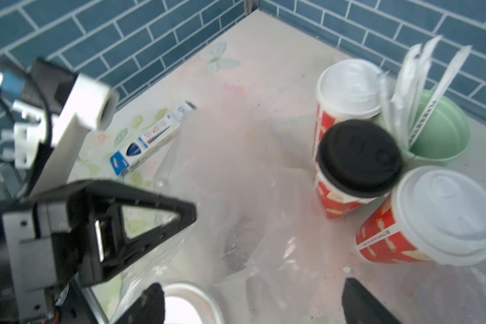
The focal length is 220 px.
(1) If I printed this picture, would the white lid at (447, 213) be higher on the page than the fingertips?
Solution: yes
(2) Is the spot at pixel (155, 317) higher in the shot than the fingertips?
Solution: no
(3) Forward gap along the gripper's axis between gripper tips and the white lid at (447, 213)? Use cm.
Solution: 11.0
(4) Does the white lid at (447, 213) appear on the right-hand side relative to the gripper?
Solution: yes
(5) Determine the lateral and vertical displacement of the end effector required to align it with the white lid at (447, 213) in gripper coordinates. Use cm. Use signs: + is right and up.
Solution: (19.0, -4.9)
